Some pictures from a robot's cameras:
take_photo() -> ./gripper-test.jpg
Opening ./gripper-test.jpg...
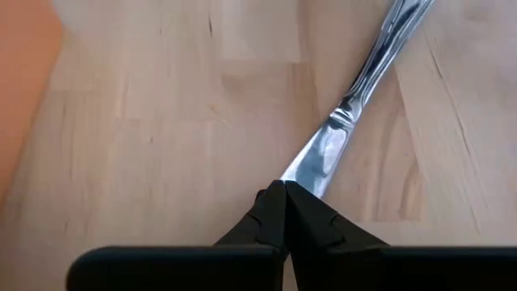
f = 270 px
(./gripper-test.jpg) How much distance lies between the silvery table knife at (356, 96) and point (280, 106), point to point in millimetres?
around 40 mm

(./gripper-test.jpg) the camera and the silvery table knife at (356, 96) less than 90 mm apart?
no

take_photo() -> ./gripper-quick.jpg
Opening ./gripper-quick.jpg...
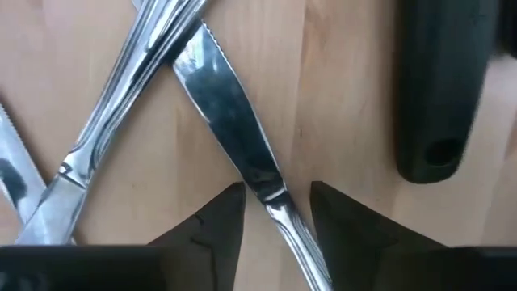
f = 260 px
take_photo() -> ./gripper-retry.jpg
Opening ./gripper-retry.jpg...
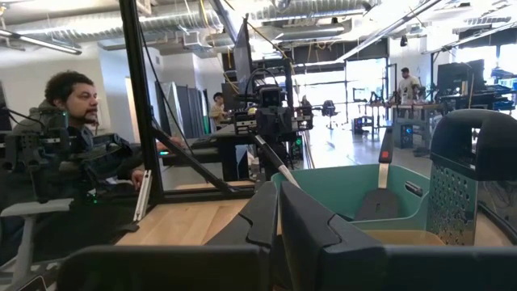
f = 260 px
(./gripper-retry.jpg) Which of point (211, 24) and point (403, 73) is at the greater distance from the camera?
point (403, 73)

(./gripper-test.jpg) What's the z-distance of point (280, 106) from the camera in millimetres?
around 131 mm

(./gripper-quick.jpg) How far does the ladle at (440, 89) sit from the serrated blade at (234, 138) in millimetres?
around 71 mm

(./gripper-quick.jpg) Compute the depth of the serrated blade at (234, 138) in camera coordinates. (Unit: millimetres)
around 94 mm

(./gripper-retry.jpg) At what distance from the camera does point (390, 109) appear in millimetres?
around 4708 mm

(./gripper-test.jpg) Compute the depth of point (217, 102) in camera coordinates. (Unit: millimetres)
around 129 mm

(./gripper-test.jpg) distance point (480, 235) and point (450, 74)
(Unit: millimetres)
around 81 mm

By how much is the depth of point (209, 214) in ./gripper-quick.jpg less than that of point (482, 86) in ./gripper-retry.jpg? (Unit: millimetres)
3401 mm

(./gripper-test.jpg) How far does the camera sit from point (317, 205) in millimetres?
around 81 mm

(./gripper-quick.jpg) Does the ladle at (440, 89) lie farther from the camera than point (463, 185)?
no

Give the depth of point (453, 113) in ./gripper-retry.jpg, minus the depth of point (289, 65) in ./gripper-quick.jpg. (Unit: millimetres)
257 mm

